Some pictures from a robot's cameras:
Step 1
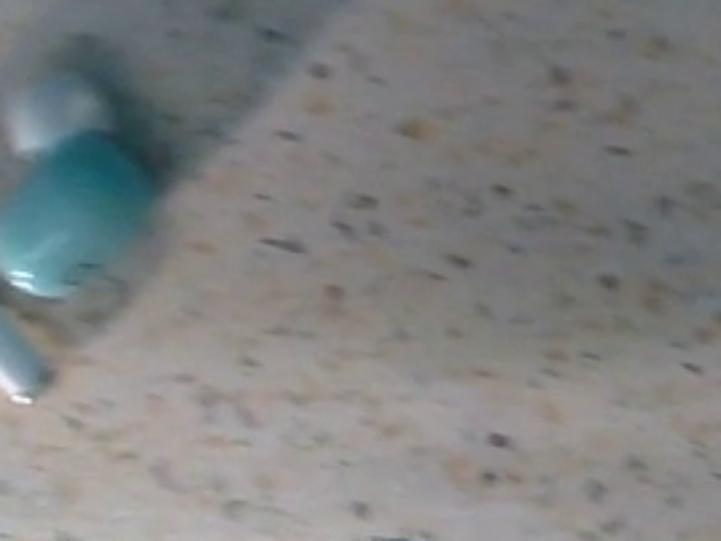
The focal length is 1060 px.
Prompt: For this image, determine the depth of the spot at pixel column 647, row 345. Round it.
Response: The depth is 13 centimeters.

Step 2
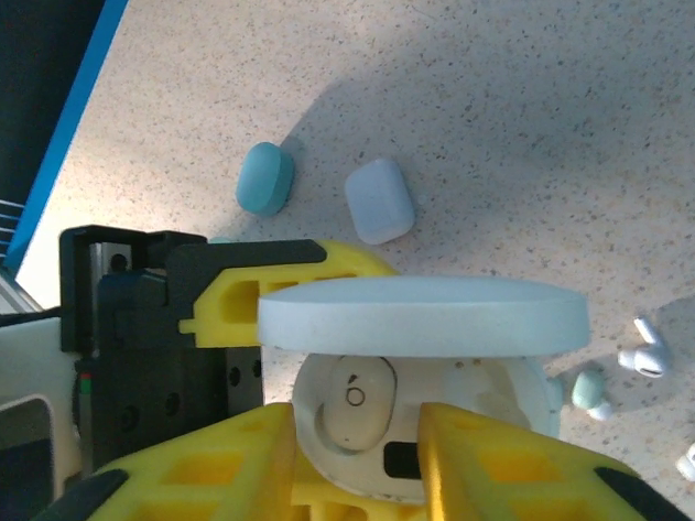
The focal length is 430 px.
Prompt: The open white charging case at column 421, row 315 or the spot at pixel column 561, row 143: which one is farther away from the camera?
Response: The spot at pixel column 561, row 143.

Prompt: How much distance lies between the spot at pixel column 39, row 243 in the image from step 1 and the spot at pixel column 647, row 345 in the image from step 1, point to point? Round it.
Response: roughly 8 centimeters

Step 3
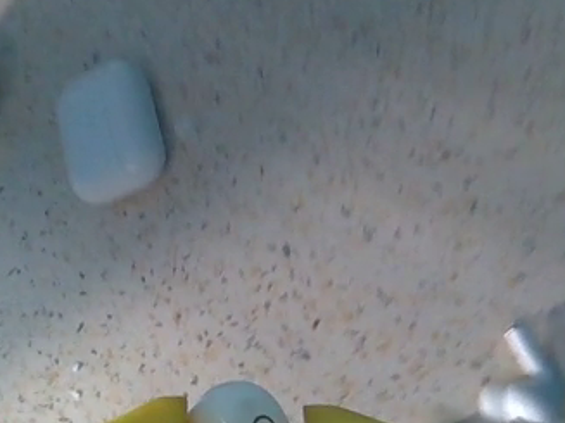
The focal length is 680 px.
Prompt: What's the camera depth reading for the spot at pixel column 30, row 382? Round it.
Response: Approximately 29 centimeters.

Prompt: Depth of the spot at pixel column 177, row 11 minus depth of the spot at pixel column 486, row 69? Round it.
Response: That's about 6 centimeters.

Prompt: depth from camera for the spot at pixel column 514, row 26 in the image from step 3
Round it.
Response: About 24 centimeters.

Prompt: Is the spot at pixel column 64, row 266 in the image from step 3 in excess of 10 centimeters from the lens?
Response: yes

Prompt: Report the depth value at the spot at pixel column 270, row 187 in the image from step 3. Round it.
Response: I'd estimate 26 centimeters.

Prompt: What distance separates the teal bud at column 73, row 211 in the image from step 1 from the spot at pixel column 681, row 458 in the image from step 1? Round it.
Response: Straight line: 8 centimeters.

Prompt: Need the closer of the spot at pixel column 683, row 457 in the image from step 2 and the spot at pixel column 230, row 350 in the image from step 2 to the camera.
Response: The closer one is the spot at pixel column 230, row 350 in the image from step 2.

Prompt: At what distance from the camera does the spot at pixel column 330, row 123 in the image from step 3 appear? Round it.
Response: Somewhere near 26 centimeters.

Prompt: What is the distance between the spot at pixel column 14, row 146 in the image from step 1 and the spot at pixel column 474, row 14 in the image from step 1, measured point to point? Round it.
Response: Around 6 centimeters.

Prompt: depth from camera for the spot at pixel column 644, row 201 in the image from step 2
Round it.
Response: 25 centimeters, roughly.

